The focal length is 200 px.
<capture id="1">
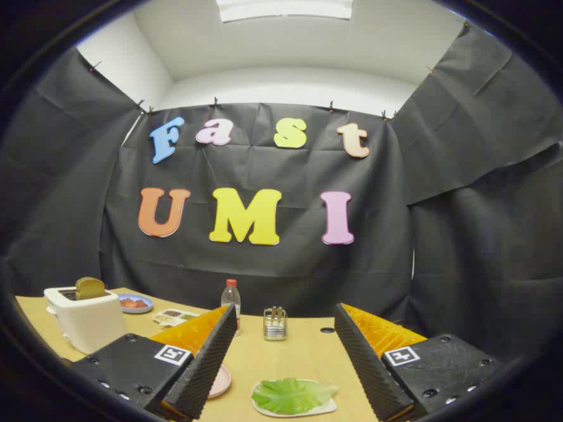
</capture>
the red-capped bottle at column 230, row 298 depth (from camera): 55.3 cm
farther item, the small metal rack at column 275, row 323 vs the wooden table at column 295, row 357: The small metal rack
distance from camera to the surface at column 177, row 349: 6.7 cm
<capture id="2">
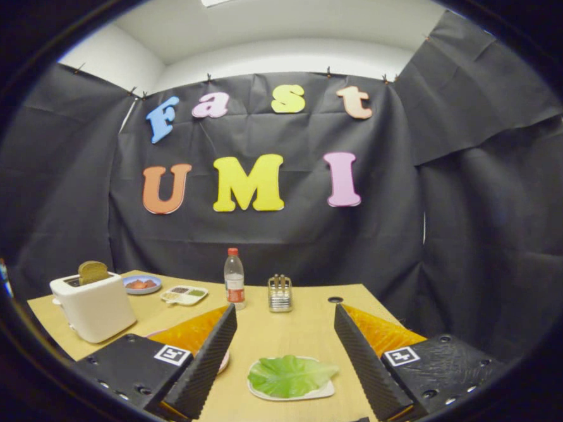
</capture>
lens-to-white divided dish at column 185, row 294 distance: 64.0 cm
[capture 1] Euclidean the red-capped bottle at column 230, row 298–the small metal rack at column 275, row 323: 17.4 cm
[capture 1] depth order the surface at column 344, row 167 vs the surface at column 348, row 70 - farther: The surface at column 348, row 70
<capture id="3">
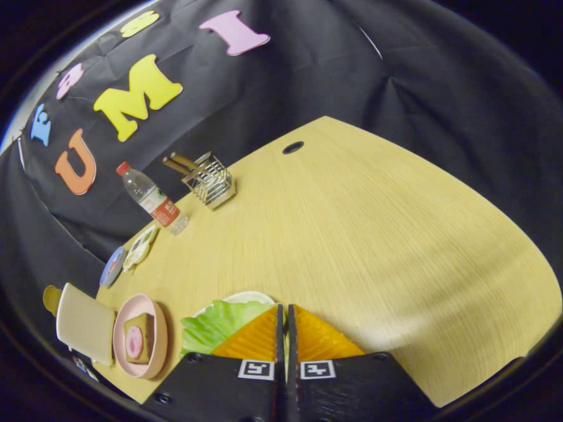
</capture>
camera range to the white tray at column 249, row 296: 19.2 cm
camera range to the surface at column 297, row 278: 20.1 cm
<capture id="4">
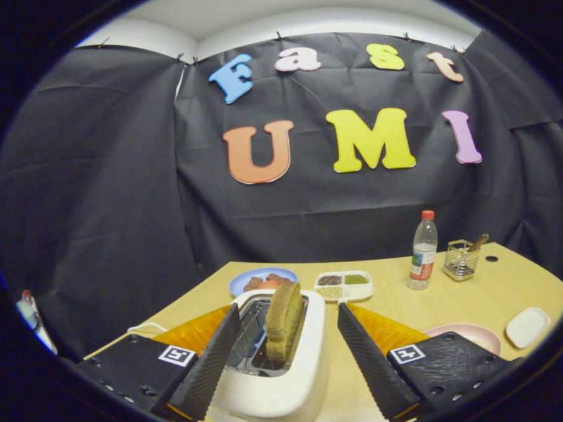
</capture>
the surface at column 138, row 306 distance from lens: 58.2 cm
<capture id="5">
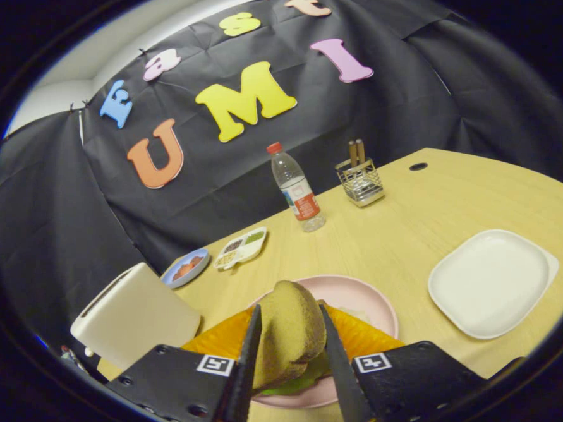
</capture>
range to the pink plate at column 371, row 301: 18.1 cm
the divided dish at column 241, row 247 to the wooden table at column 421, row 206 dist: 46.3 cm
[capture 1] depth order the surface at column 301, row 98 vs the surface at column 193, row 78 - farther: The surface at column 193, row 78
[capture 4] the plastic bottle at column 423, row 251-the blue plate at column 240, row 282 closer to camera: The plastic bottle
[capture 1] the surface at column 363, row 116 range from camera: 114.2 cm
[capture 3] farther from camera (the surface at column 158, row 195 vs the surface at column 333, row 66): The surface at column 333, row 66
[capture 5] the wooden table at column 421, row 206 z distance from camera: 32.6 cm
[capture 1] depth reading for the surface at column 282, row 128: 113.4 cm
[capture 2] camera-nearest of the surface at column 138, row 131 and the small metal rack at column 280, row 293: The small metal rack at column 280, row 293
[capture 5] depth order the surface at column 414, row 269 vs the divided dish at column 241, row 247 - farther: The divided dish at column 241, row 247
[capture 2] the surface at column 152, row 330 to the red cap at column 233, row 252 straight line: 38.9 cm
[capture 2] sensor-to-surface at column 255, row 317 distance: 52.2 cm
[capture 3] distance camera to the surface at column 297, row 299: 18.0 cm
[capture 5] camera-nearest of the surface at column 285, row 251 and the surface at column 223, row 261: The surface at column 285, row 251
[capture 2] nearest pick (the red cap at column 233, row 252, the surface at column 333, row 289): The red cap at column 233, row 252
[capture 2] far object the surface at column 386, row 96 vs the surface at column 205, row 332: The surface at column 386, row 96
